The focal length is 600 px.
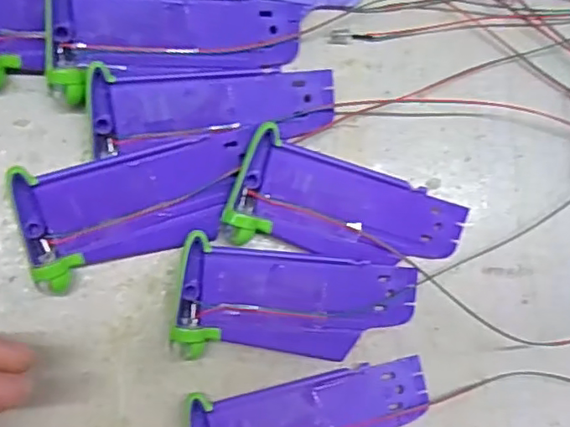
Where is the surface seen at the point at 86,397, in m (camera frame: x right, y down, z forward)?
(-0.070, 0.065, 0.213)

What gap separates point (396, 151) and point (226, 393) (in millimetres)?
114

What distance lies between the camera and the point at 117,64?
8.47 inches

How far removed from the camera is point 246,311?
0.221 metres

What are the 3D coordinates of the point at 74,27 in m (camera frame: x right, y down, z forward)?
(-0.073, -0.065, 0.209)

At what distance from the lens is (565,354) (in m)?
0.243

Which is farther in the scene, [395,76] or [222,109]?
[395,76]

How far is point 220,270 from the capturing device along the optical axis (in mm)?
217

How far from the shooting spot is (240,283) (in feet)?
0.719

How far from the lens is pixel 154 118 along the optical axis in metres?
0.217

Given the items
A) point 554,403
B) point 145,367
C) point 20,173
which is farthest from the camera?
point 554,403

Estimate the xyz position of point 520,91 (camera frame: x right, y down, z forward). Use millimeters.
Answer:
(99, -51, 252)

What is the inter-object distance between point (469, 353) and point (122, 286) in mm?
136

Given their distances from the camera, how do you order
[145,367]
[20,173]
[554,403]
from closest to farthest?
[20,173], [145,367], [554,403]

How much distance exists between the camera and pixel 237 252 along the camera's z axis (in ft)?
0.716

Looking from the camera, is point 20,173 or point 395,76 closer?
point 20,173

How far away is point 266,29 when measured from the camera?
229 millimetres

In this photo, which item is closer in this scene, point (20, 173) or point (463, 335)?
point (20, 173)

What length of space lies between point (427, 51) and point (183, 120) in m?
0.105

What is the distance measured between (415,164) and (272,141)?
63 mm

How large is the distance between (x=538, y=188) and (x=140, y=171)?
0.529 ft

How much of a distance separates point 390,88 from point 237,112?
0.066m

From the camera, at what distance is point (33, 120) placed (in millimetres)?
220
